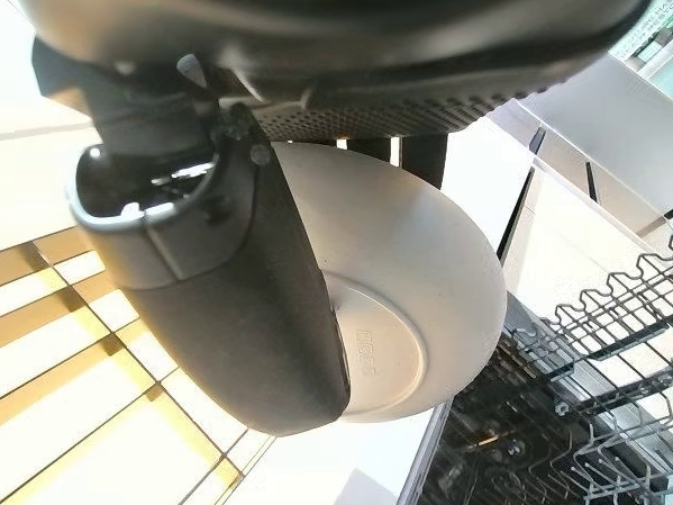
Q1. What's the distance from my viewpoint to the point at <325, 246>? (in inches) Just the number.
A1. 4.2

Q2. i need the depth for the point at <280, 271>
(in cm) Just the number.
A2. 6.2

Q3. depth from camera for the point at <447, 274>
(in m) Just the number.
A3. 0.111

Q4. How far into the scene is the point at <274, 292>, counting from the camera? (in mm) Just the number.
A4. 62

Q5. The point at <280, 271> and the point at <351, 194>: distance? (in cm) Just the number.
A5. 5.0

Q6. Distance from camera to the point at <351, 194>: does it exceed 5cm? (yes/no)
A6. Yes.

